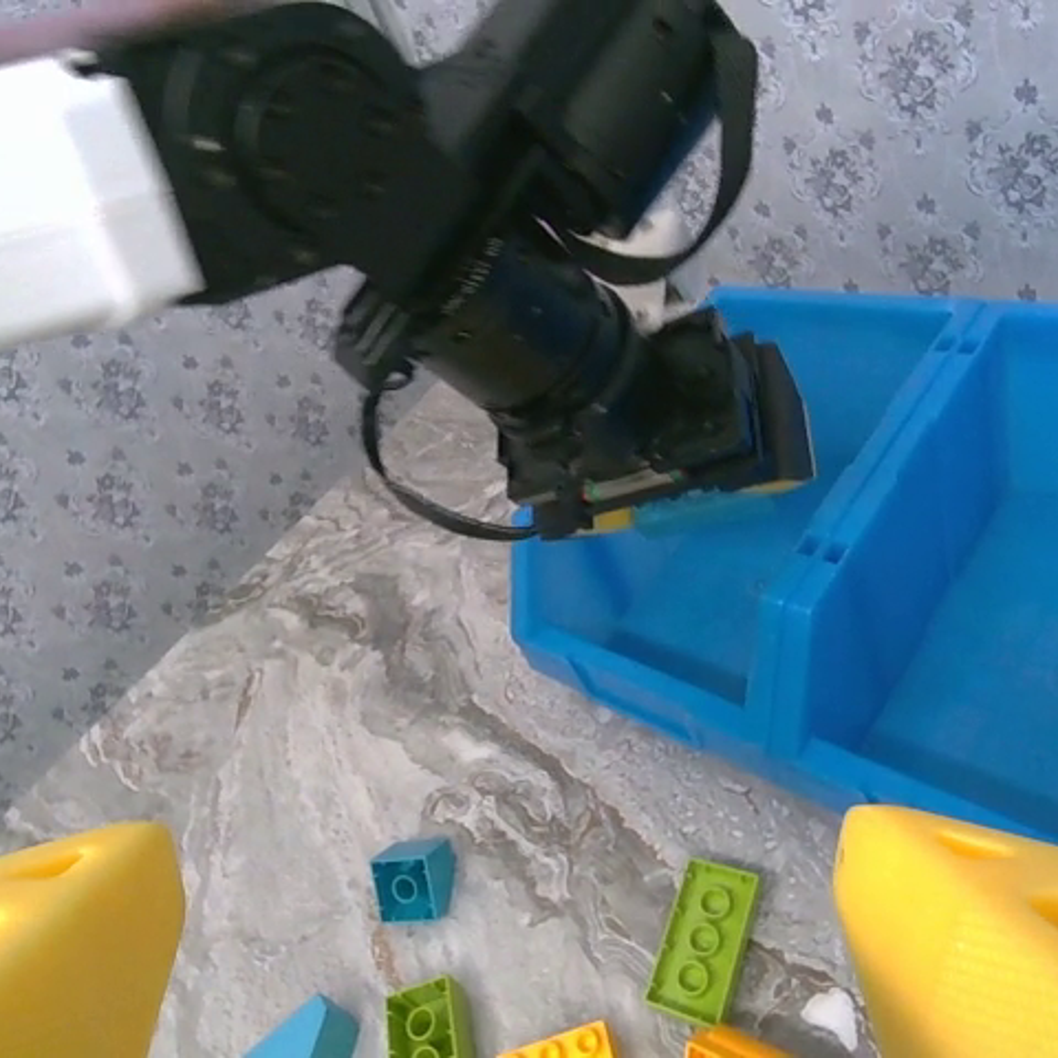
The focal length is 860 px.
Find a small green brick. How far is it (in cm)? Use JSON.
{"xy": [706, 931], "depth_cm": 36.0}
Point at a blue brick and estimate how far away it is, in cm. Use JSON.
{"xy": [413, 876], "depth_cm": 41.9}
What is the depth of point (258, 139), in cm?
18.6
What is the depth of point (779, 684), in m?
0.343
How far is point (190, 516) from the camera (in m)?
0.720
